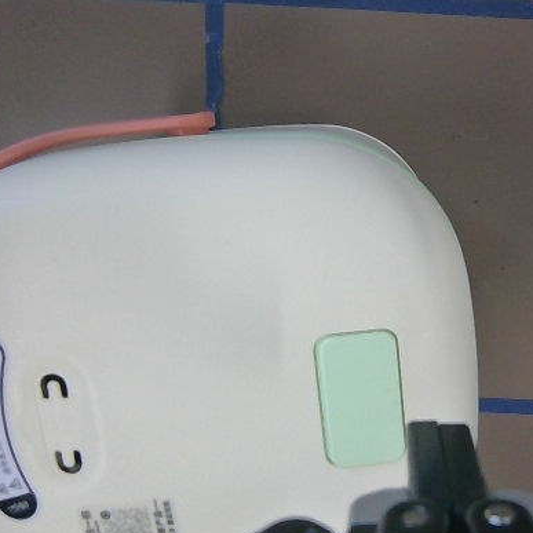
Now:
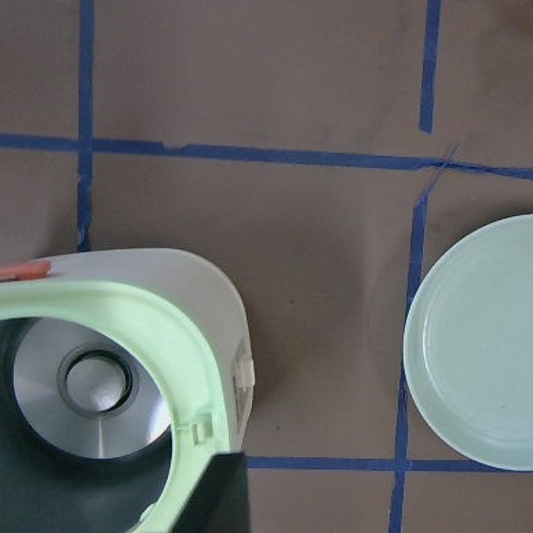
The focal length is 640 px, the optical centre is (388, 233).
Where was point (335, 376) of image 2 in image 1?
[527, 299]
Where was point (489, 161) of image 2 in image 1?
out of view
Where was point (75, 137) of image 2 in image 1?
out of view
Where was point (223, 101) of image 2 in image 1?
out of view
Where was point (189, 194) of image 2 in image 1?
[348, 60]
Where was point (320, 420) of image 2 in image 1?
[505, 354]
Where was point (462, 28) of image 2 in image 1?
out of view
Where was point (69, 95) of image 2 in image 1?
out of view
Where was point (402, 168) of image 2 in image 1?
out of view
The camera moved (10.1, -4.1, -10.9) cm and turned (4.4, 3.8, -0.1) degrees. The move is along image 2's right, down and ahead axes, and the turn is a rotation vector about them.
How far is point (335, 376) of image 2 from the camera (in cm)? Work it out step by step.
Same point in image 1: (527, 299)
Lens distortion: small
With the camera's turn undone = (527, 299) rotated by (-4.4, -3.8, 0.1) degrees = (484, 348)
Disparity in x = 484 - 335 = 149 px
Pixels from centre = 484 - 388 = 96 px
Depth = (focal length * move right - pixels from centre * move ahead) / disparity = (640 * 10.1 - 96 * (-10.9)) / 149 = (6464 - (-1046.4)) / 149 = 7510.4 / 149 = 50.4 cm
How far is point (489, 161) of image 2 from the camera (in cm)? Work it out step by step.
Same point in image 1: out of view, so can't triangulate
Depth by eye: about 49.2 cm
